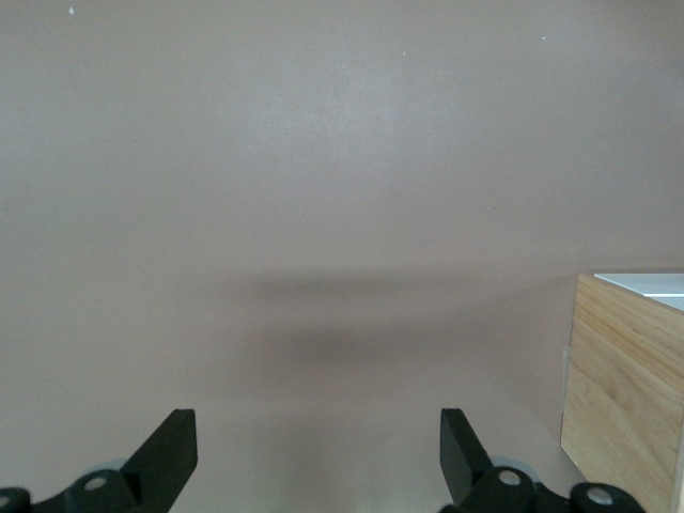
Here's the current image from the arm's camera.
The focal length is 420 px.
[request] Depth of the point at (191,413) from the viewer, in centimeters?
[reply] 15.6
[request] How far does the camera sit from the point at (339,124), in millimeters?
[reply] 544
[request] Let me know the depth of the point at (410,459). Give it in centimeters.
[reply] 63.9
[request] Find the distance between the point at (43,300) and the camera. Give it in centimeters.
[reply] 59.0
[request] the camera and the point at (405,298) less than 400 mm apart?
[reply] No
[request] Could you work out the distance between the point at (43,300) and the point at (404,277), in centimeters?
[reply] 51.9
